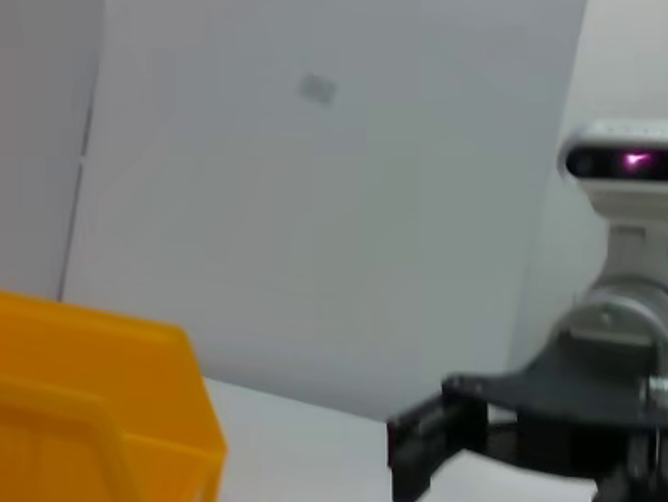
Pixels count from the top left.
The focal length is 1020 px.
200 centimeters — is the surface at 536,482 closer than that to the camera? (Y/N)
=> Y
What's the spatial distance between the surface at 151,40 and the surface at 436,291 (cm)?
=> Roughly 33.2 centimeters
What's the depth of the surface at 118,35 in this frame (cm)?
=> Roughly 89.6 centimeters
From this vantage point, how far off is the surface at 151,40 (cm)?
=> Roughly 89.3 centimeters
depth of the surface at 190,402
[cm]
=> Roughly 52.7 centimeters
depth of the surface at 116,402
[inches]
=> Roughly 20.8 inches
